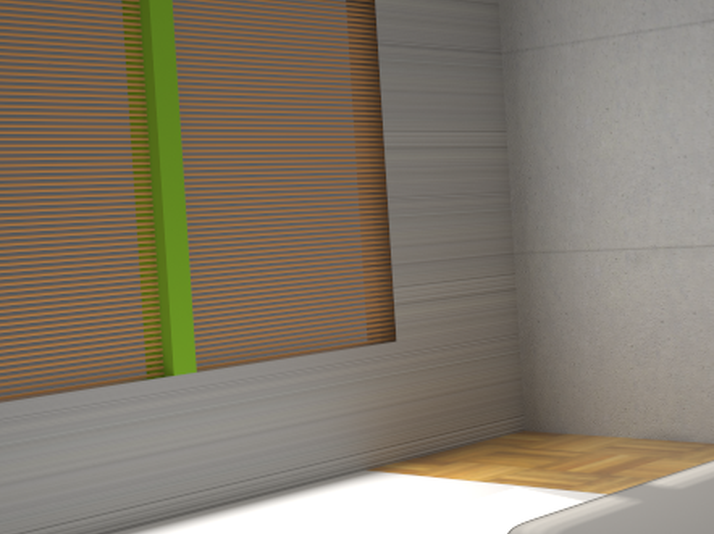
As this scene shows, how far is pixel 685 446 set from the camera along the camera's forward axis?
7740 millimetres

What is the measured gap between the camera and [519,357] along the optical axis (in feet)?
28.5

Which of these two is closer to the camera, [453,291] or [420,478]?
[420,478]

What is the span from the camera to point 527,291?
28.2 feet

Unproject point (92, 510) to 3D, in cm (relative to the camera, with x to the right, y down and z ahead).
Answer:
(-117, 109, 651)

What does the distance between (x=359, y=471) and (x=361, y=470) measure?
0.01 meters

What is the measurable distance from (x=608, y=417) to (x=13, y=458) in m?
3.55

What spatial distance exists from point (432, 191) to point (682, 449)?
79.3 inches

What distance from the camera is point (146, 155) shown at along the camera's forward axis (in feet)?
22.6

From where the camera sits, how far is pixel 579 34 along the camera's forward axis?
8.21 metres

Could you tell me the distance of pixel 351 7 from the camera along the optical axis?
8.05 metres

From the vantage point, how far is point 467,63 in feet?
27.6

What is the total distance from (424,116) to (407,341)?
4.20 ft

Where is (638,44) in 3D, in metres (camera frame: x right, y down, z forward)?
(1.59, -1.26, 7.93)

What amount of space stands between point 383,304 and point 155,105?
6.11 feet

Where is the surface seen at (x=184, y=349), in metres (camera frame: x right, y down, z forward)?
(-0.81, 0.39, 6.89)

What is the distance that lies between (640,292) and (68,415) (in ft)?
10.9

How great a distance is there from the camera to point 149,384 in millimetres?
6738

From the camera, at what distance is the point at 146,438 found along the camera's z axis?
6.72m
